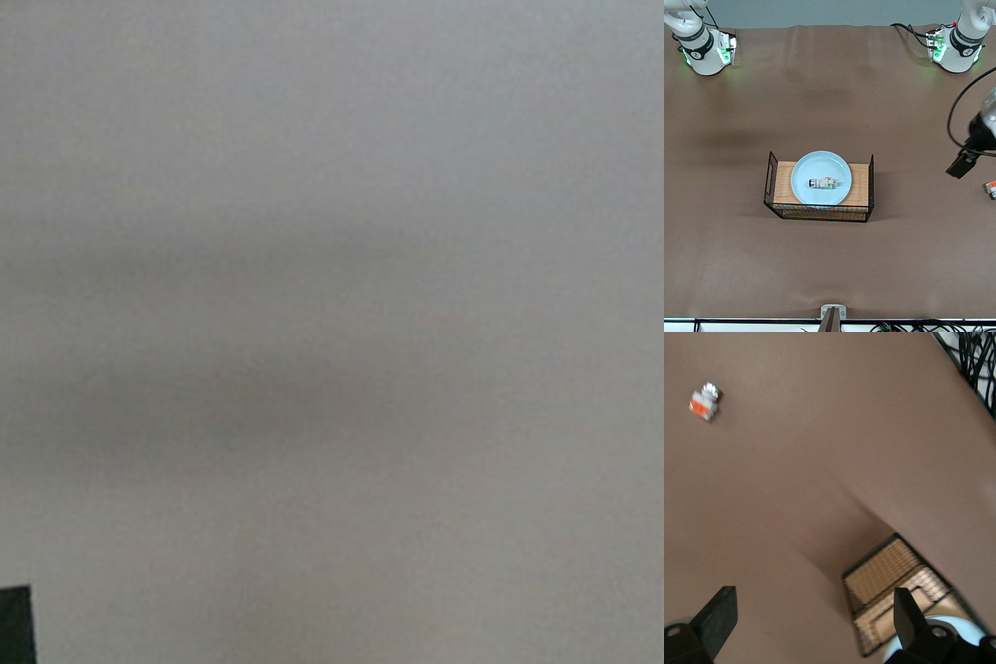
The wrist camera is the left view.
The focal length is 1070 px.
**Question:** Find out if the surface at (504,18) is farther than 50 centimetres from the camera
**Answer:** yes

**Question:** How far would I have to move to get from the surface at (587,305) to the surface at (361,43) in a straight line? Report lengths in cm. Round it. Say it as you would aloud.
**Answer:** twenty-one centimetres

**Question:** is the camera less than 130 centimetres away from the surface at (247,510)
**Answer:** yes

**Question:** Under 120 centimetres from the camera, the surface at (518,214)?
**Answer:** yes

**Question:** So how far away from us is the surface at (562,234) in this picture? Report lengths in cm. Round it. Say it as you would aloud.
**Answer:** sixty-three centimetres

